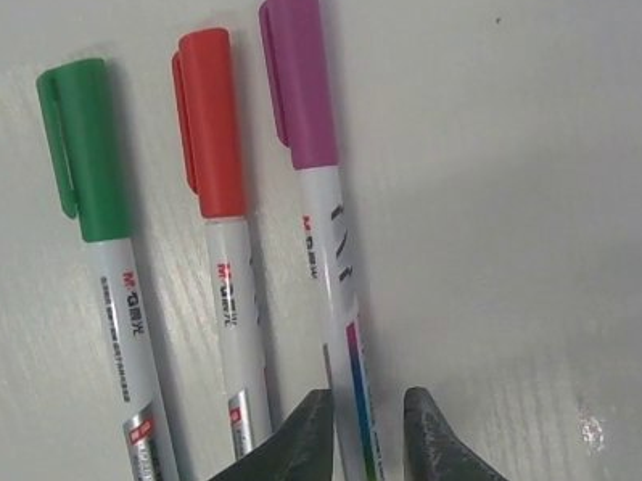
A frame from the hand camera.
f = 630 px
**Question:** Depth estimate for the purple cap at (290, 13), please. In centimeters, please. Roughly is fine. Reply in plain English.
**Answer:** In this image, the depth of the purple cap at (290, 13) is roughly 14 centimeters.

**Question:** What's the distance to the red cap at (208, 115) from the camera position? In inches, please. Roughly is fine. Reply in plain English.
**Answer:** The distance between the lens and the red cap at (208, 115) is 6 inches.

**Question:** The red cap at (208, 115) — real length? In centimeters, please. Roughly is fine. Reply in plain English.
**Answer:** The estimated length of the red cap at (208, 115) is 4 centimeters.

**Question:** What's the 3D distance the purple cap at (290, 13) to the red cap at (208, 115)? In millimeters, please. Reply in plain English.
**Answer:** A straight line from the purple cap at (290, 13) to the red cap at (208, 115) would be 29 millimeters long.

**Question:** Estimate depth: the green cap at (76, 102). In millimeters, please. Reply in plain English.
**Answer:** The depth of the green cap at (76, 102) is 138 millimeters.

